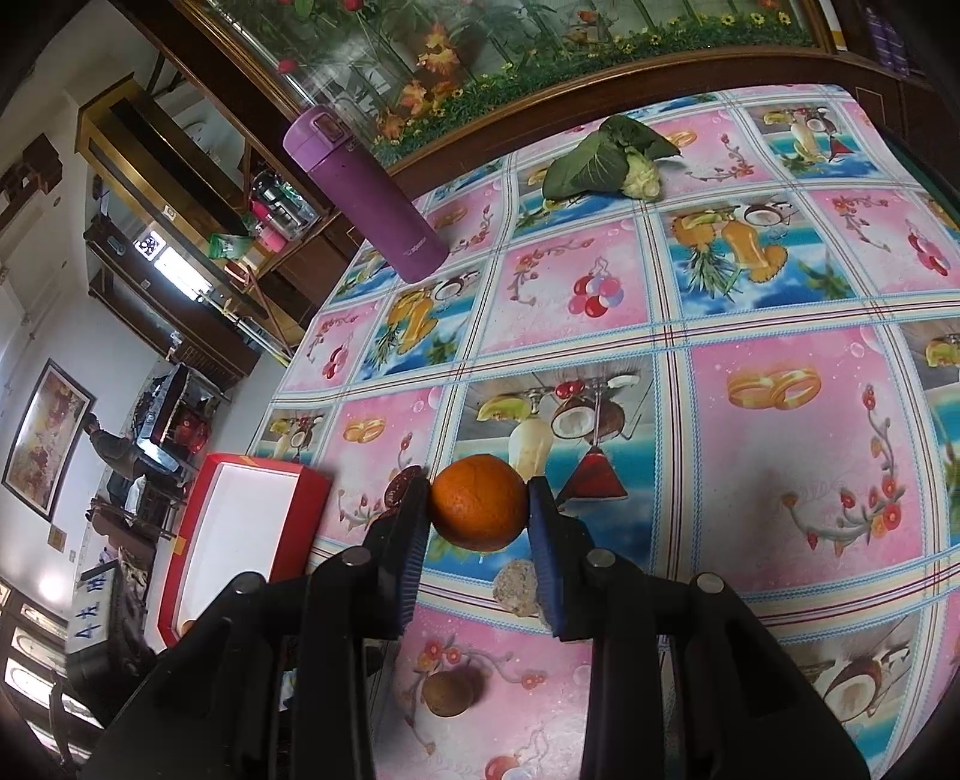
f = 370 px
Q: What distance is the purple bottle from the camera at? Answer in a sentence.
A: Its depth is about 26.2 centimetres.
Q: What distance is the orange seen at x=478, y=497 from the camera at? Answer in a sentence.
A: Its depth is about 10.7 centimetres.
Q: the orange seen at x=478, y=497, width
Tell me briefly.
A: 3.0 centimetres or so.
